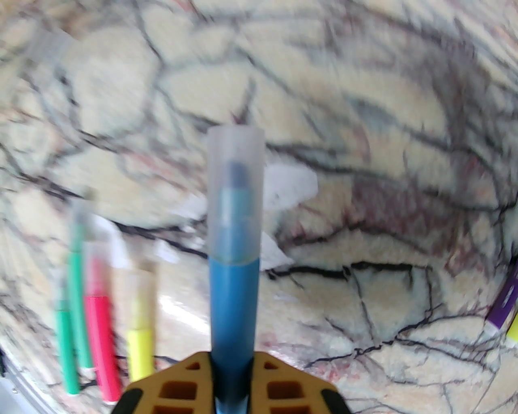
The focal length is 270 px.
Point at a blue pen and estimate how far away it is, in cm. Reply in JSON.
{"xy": [236, 147], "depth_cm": 6.6}
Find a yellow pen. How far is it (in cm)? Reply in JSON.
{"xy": [141, 347], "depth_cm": 14.3}
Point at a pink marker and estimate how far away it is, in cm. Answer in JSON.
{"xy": [98, 268], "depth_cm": 15.6}
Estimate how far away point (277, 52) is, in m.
0.136
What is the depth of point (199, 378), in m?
0.068
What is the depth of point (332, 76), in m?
0.129
